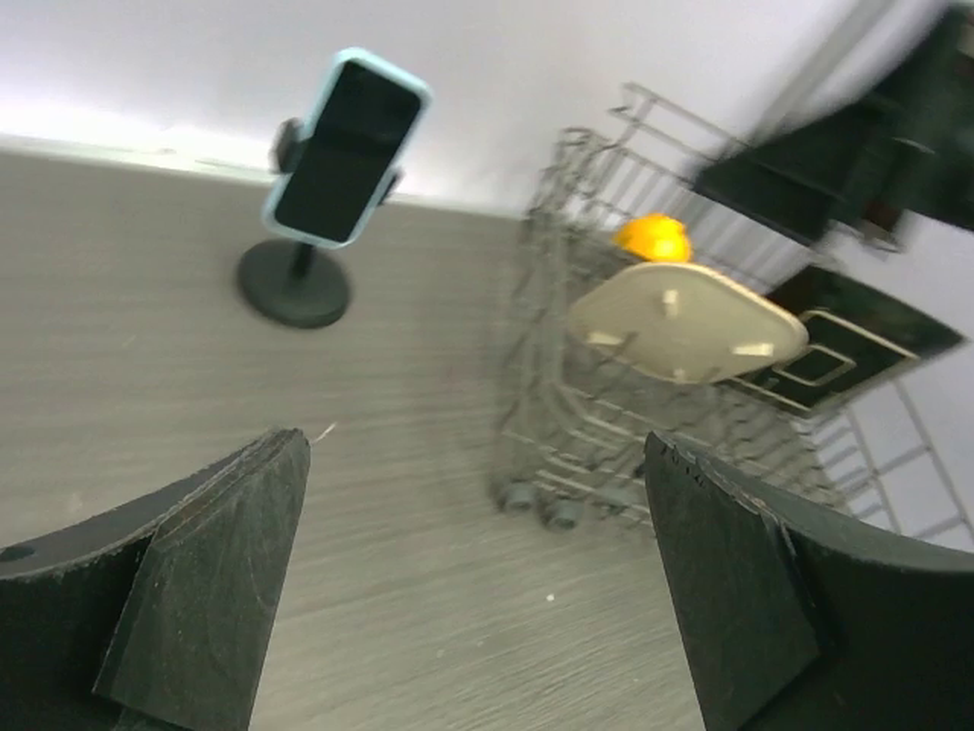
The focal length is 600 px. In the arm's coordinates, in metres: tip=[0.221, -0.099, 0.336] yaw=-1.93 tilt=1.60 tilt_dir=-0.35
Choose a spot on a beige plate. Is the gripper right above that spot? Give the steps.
Beige plate: pixel (685, 320)
Spot straight below the gripper: (261, 710)
Error right in the image ≈ 0.280 m
Error up in the image ≈ 0.309 m
Image right, in the arm's axes = (cos(yaw), sin(yaw)) = (cos(-1.93), sin(-1.93)) = (-0.352, -0.936)
Image up, in the arm's axes = (-sin(yaw), cos(yaw)) = (0.936, -0.352)
Move = error right × image right + error up × image up = 0.280 × (-0.352, -0.936) + 0.309 × (0.936, -0.352) = (0.191, -0.371) m
Target = tip + move = (0.221, -0.099) + (0.191, -0.371) = (0.412, -0.470) m
Distance to move = √(0.191² + (-0.371)²) = 0.417 m
Lined up (within 0.02 m)? 0.417 ≥ 0.02, so no
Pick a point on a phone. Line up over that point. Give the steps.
Phone: pixel (344, 148)
Spot straight below the gripper: (261, 710)
Error right in the image ≈ -0.048 m (as if seen from straight overhead; perspective puts the point's pixel right of the landing spot)
Error up in the image ≈ 0.331 m
Image right, in the arm's axes = (cos(yaw), sin(yaw)) = (cos(-1.93), sin(-1.93)) = (-0.352, -0.936)
Image up, in the arm's axes = (-sin(yaw), cos(yaw)) = (0.936, -0.352)
Move = error right × image right + error up × image up = -0.048 × (-0.352, -0.936) + 0.331 × (0.936, -0.352) = (0.327, -0.072) m
Target = tip + move = (0.221, -0.099) + (0.327, -0.072) = (0.548, -0.171) m
Distance to move = √(0.327² + (-0.072)²) = 0.335 m
Lined up already (within 0.02 m)? 0.335 ≥ 0.02, so no
